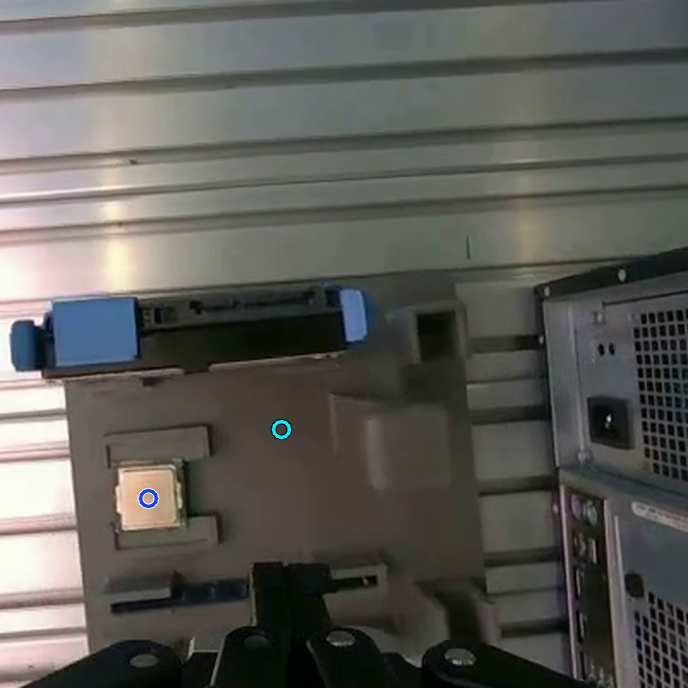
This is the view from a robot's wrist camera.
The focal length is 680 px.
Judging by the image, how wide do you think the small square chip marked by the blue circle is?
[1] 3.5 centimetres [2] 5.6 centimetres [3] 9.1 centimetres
[1] 3.5 centimetres
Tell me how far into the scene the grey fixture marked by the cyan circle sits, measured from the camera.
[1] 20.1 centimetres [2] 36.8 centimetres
[2] 36.8 centimetres
